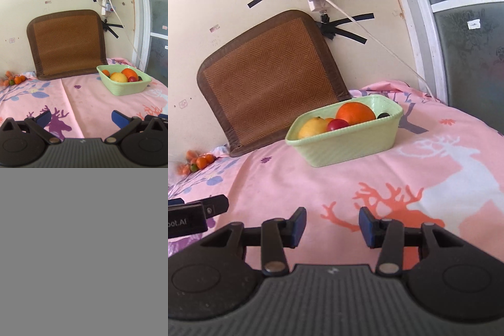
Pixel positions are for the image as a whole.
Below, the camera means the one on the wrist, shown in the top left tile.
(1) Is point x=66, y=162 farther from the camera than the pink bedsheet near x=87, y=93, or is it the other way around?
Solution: pink bedsheet near x=87, y=93
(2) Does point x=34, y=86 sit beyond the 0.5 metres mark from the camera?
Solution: no
